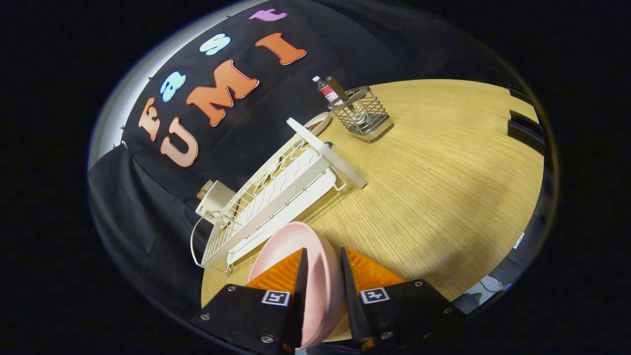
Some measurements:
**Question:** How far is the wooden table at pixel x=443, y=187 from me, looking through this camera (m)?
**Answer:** 0.129 metres

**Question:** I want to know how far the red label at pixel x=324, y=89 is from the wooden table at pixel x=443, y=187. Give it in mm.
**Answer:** 589 millimetres

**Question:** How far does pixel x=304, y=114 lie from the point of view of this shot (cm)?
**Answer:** 74.2 centimetres

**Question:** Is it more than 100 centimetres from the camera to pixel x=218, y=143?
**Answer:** nope

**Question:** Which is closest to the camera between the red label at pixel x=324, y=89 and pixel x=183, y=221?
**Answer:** the red label at pixel x=324, y=89

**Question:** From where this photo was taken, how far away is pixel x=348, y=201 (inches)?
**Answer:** 8.9 inches

